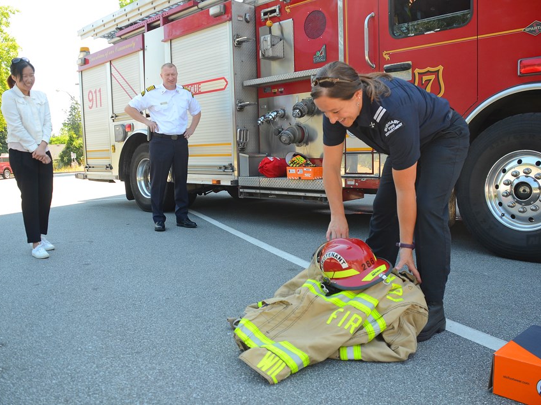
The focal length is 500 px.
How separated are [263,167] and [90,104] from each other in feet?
15.4

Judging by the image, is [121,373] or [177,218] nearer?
[121,373]

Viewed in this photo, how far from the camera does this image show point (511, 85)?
431 centimetres

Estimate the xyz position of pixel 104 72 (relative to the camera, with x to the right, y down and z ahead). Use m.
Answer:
(-2.91, -2.29, 8.75)

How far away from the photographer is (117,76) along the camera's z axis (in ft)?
27.7

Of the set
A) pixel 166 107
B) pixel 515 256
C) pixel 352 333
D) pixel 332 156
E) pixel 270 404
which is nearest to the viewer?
pixel 270 404

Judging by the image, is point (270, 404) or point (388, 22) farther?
point (388, 22)

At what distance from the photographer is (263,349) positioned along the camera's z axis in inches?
91.3

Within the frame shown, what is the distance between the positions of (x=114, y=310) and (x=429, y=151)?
2.17m

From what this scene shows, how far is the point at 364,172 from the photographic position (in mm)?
5235

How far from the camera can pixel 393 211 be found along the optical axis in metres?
3.05

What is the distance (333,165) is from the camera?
2.91 metres

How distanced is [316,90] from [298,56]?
3.72m

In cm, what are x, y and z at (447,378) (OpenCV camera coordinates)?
(78, 78, 224)

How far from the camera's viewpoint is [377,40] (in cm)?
505

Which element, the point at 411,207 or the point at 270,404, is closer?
the point at 270,404

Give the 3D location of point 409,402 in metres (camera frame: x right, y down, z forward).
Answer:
(0.56, 0.81, 2.04)

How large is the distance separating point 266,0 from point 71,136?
4314 cm

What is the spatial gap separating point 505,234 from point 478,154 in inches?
28.7

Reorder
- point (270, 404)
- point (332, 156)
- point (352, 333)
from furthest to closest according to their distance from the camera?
point (332, 156) → point (352, 333) → point (270, 404)

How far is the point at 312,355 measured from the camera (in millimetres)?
2309

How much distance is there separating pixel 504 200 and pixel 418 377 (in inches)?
105

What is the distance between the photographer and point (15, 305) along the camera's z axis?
336 centimetres
